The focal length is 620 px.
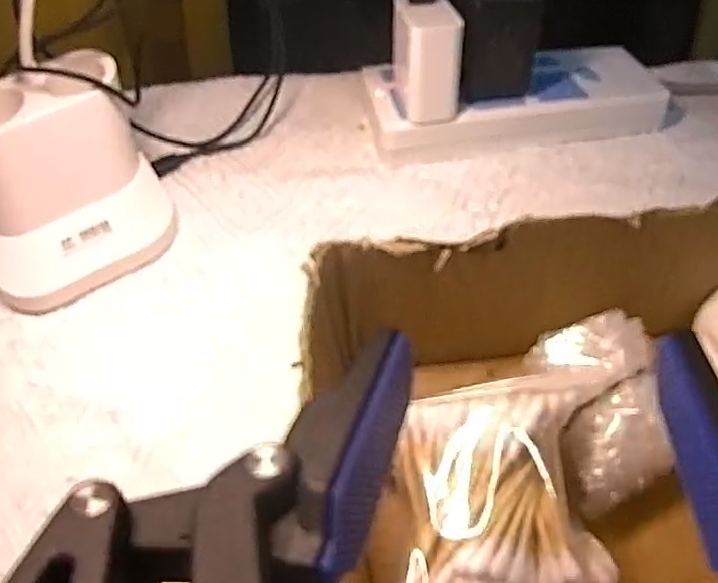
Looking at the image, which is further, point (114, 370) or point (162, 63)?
point (162, 63)

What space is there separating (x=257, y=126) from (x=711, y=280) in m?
0.262

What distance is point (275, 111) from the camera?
368 millimetres

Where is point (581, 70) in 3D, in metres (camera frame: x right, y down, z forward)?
(0.140, -0.142, 0.357)

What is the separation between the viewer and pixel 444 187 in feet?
1.046

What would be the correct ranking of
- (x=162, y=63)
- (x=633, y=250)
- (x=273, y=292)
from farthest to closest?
(x=162, y=63), (x=273, y=292), (x=633, y=250)

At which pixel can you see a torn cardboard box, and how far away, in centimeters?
[493,266], 20.7 centimeters

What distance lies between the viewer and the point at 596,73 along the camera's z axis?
0.355 metres

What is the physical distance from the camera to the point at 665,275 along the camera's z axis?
21.8cm

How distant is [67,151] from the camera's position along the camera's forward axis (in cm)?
26.9

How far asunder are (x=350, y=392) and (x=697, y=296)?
0.614 ft

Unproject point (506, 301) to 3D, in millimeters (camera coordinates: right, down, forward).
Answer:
(53, 4, 218)

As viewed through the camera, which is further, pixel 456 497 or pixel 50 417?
pixel 50 417

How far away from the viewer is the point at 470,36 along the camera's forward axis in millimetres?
299

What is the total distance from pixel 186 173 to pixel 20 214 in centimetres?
10.0

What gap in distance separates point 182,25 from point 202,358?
1.135ft

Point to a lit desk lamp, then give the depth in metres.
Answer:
[70,187], 0.281 metres

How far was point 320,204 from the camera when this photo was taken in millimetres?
313

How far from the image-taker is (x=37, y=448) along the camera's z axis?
0.220 metres
